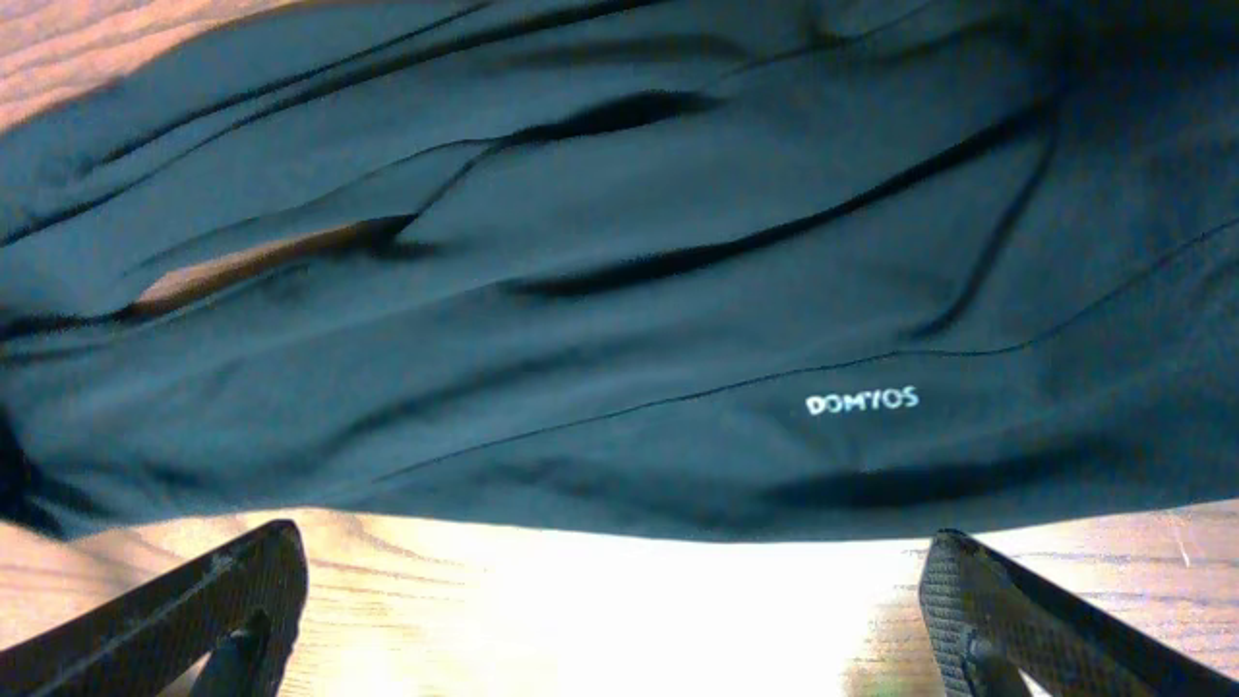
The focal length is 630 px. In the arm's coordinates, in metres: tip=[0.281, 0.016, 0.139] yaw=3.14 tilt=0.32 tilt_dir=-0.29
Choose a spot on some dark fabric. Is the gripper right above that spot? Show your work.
Dark fabric: at (785, 287)
Going straight down, the gripper lands at: (743, 309)
Gap right in the picture: about 0.014 m
Gap up in the picture: about 0.010 m
Picture right, in the arm's axes = (cos(yaw), sin(yaw)) = (cos(3.14), sin(3.14)) = (-1.000, 0.002)
Picture up, in the arm's axes = (-sin(yaw), cos(yaw)) = (-0.002, -1.000)
Move = gap right * picture right + gap up * picture up = 0.014 * (-1.000, 0.002) + 0.010 * (-0.002, -1.000) = (-0.014, -0.010) m
New position = tip + move = (0.281, 0.016) + (-0.014, -0.010) = (0.267, 0.006) m
Length of the move = sqrt((-0.014)^2 + (-0.010)^2) = 0.017 m
Lined up (within 0.02 m)? 0.017 < 0.02, so yes
